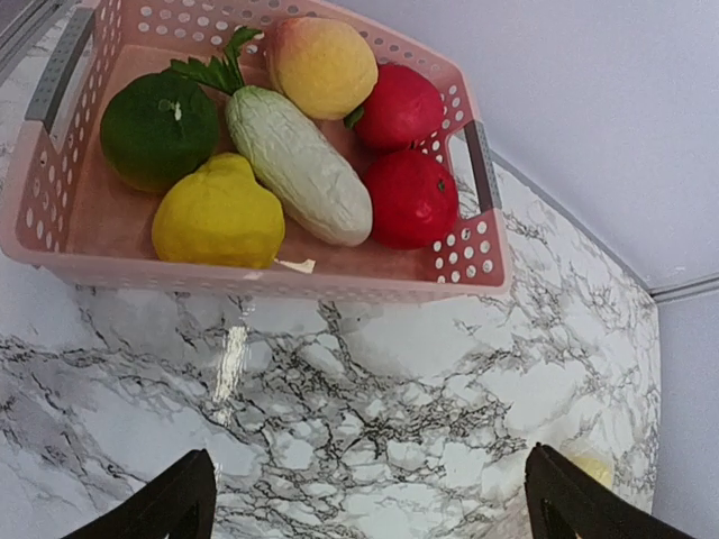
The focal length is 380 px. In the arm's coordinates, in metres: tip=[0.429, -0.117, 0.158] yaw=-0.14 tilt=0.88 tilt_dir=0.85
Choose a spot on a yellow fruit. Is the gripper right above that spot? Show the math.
Yellow fruit: at (218, 218)
Going straight down, the gripper lands at: (238, 423)
Error right in the image ≈ -0.031 m
Error up in the image ≈ 0.102 m
Image right, in the arm's axes = (cos(yaw), sin(yaw)) = (cos(-0.14), sin(-0.14)) = (0.990, -0.140)
Image up, in the arm's axes = (-sin(yaw), cos(yaw)) = (0.140, 0.990)
Move = error right * image right + error up * image up = -0.031 * (0.990, -0.140) + 0.102 * (0.140, 0.990) = (-0.016, 0.105) m
Target = tip + move = (0.429, -0.117) + (-0.016, 0.105) = (0.413, -0.012) m
Length of the move = sqrt((-0.016)^2 + 0.105^2) = 0.106 m
Lined up (within 0.02 m)? 0.106 >= 0.02, so no
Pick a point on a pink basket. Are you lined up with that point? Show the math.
Pink basket: at (71, 219)
Going straight down, the gripper lands at: (238, 423)
Error right in the image ≈ -0.119 m
Error up in the image ≈ 0.113 m
Image right, in the arm's axes = (cos(yaw), sin(yaw)) = (cos(-0.14), sin(-0.14)) = (0.990, -0.140)
Image up, in the arm's axes = (-sin(yaw), cos(yaw)) = (0.140, 0.990)
Move = error right * image right + error up * image up = -0.119 * (0.990, -0.140) + 0.113 * (0.140, 0.990) = (-0.102, 0.129) m
Target = tip + move = (0.429, -0.117) + (-0.102, 0.129) = (0.327, 0.012) m
Length of the move = sqrt((-0.102)^2 + 0.129^2) = 0.164 m
Lined up (within 0.02 m)? 0.164 >= 0.02, so no
